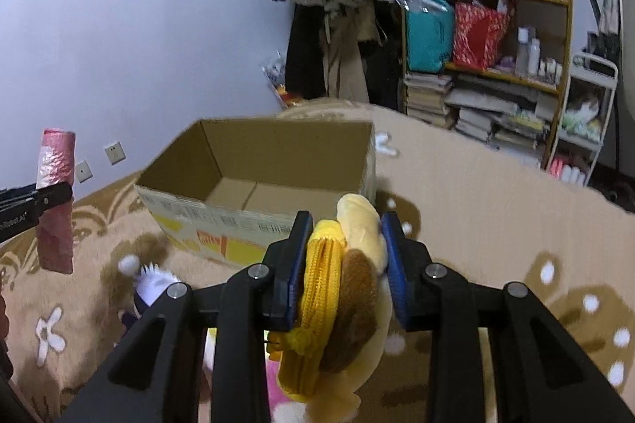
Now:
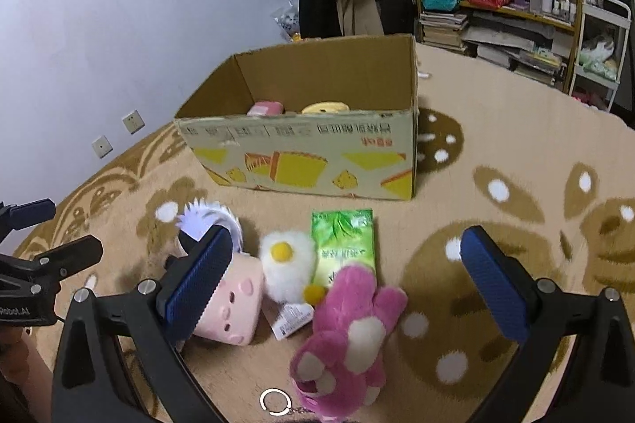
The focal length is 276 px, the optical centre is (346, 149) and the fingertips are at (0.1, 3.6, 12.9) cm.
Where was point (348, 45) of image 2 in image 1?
[308, 127]
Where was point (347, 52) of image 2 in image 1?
[306, 134]
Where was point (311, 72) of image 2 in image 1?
[273, 149]
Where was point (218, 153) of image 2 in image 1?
[173, 223]
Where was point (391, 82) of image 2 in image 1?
[345, 171]
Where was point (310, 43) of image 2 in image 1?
[274, 120]
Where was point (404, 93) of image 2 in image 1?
[354, 186]
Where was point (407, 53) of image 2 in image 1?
[364, 141]
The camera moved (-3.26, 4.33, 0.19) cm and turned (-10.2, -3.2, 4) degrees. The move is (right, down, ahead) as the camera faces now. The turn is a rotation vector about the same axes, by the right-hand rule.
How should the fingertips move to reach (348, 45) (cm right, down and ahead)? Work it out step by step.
Match in image 1: (308, 127)
Lens distortion: too large to triangulate
Depth ≈ 30.6 cm
Right of the camera ≈ 0.2 cm
Down from the camera ≈ -12.1 cm
Offset = (right, down, depth) - fingertips = (0.2, -12.1, 30.6) - (0.1, 3.6, 12.9) = (0.1, -15.7, 17.7) cm
Is that point where the fingertips would close? no
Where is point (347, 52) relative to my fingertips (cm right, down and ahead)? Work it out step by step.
Match in image 1: (306, 134)
Lens distortion: too large to triangulate
Depth ≈ 31.3 cm
Right of the camera ≈ 0.1 cm
Down from the camera ≈ -11.5 cm
Offset = (right, down, depth) - fingertips = (0.1, -11.5, 31.3) - (0.1, 3.6, 12.9) = (0.0, -15.1, 18.4) cm
Is that point where the fingertips would close? no
